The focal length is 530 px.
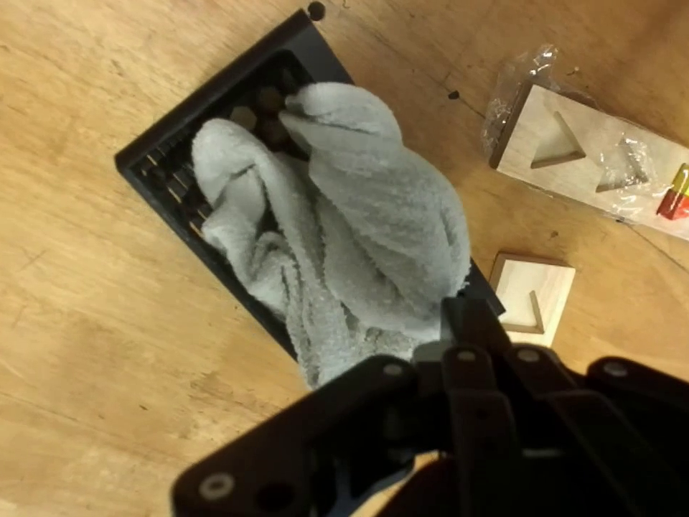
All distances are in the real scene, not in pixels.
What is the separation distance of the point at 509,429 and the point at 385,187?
91 mm

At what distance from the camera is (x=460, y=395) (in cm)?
10.1

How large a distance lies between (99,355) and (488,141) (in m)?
0.28

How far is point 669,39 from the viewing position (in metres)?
0.31

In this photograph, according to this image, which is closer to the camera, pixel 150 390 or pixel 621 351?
pixel 150 390

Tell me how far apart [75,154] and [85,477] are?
0.734 feet

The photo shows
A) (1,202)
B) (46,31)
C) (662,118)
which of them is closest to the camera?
(46,31)

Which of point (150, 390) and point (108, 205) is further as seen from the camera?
point (150, 390)

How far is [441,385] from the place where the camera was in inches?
4.53

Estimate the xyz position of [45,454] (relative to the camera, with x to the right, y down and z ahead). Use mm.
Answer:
(-199, 131, 363)

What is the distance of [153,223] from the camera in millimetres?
316

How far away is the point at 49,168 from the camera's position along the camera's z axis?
29.9 centimetres

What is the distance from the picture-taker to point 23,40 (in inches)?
10.87

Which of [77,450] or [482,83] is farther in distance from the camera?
[77,450]

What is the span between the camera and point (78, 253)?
31.8cm

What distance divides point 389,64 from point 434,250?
17.3cm

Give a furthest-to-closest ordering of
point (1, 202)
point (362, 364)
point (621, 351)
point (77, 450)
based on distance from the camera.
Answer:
point (621, 351)
point (77, 450)
point (1, 202)
point (362, 364)

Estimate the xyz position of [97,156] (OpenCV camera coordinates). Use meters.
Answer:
(-0.136, -0.056, 0.300)

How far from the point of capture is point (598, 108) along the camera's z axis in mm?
319

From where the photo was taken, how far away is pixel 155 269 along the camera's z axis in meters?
0.33

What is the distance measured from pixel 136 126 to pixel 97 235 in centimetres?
6.8

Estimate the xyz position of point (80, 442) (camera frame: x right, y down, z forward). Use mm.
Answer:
(-177, 124, 363)

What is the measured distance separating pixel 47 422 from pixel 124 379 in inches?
2.31
